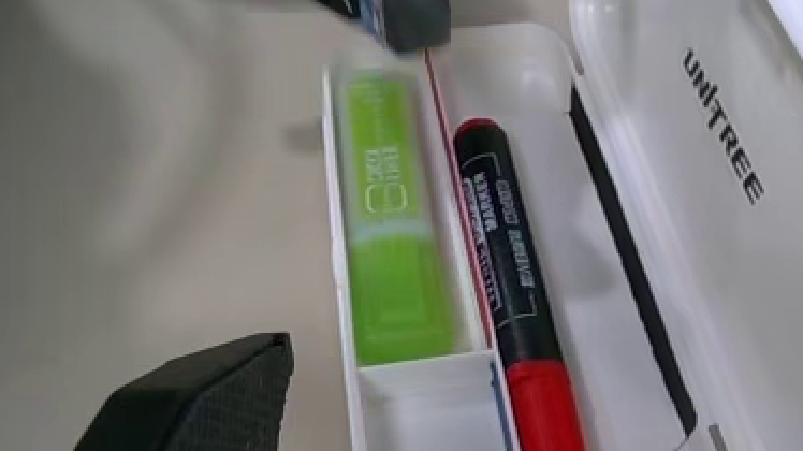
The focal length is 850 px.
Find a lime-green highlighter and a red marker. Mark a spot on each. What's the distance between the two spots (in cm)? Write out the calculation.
Lime-green highlighter: at (402, 308), depth ≈ 22.3 cm
Red marker: at (507, 260), depth ≈ 23.1 cm
Gap across the image ≈ 3.0 cm
Depth gap = 23.1 - 22.3 = 0.8 cm
Straight-line distance = √(gap across the image² + depth gap²) = √(3.0² + 0.8²) = 3.1 cm
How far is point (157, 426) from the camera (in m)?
0.070
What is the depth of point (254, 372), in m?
0.090
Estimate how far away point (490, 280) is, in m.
0.230
